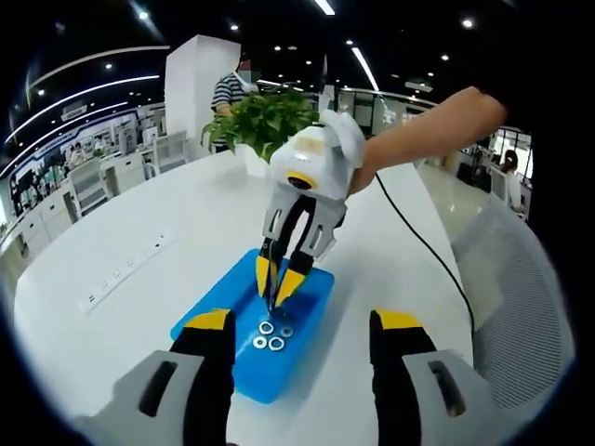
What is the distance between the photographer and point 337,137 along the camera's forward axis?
0.151 meters

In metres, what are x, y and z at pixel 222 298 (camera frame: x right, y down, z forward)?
(-0.097, 0.092, 0.216)

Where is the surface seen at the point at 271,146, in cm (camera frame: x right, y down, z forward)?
(-9.3, -24.1, 57.4)

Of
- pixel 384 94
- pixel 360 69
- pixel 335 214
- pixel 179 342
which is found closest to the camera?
pixel 179 342

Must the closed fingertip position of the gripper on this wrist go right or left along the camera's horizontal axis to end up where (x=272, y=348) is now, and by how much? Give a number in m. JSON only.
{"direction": "left", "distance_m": 0.036}

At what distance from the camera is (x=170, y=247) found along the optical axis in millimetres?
335

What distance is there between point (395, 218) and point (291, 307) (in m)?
0.354

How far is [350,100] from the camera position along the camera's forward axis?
5261 millimetres

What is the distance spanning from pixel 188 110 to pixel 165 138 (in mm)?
878

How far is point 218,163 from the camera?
883mm

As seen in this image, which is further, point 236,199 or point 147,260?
point 236,199

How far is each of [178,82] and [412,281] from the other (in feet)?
12.205

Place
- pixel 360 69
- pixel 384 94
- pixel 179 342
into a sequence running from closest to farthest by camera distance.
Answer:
1. pixel 179 342
2. pixel 360 69
3. pixel 384 94

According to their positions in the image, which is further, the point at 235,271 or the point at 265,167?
the point at 265,167

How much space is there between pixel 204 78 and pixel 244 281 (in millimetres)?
3312

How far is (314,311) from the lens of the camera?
189mm

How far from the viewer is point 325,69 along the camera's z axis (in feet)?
4.723

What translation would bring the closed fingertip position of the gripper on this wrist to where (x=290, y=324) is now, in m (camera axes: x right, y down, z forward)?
(-0.017, 0.067, 0.105)

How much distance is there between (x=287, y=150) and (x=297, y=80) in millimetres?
5759

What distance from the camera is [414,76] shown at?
3443mm

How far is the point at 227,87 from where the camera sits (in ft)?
3.801

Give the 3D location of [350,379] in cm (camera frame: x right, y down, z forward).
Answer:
(5.3, 16.9, 15.9)

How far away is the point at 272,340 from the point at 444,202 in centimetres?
354.4

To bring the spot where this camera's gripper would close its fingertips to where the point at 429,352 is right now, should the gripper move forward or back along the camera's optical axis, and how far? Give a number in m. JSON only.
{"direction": "back", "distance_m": 0.060}

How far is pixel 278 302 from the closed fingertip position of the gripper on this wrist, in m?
0.097

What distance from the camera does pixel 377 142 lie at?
0.220 meters

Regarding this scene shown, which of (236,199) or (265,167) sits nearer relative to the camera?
(236,199)
